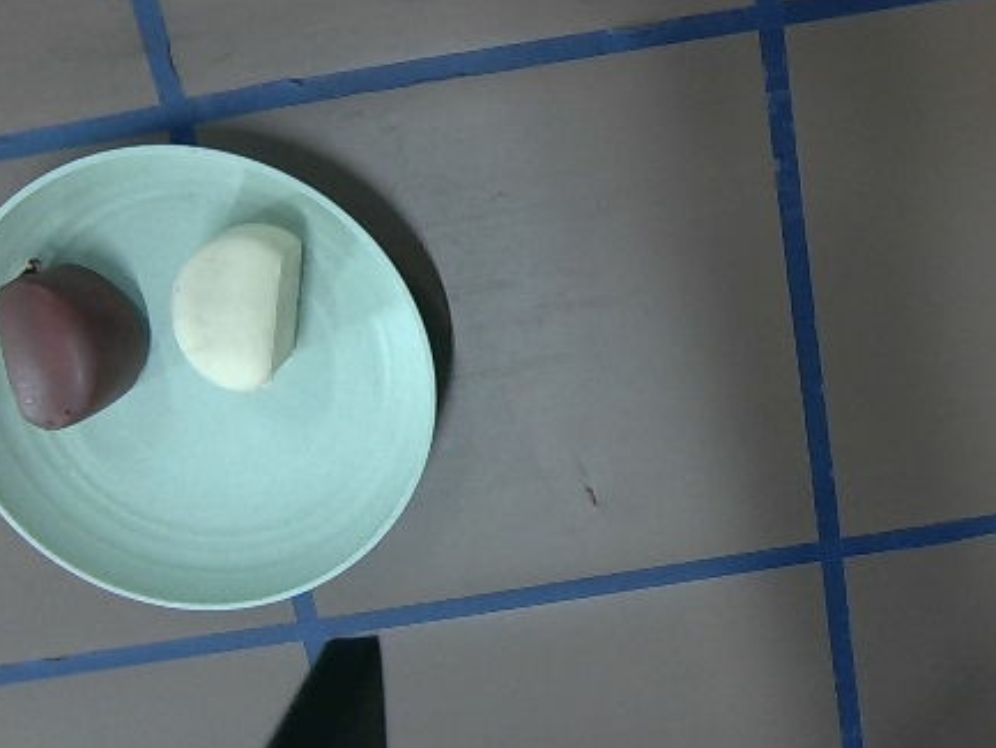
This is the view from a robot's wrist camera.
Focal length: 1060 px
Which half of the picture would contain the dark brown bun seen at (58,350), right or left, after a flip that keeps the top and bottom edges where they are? right
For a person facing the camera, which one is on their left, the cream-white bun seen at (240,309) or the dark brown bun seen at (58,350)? the cream-white bun
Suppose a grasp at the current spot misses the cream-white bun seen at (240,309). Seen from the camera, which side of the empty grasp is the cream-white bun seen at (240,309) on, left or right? left
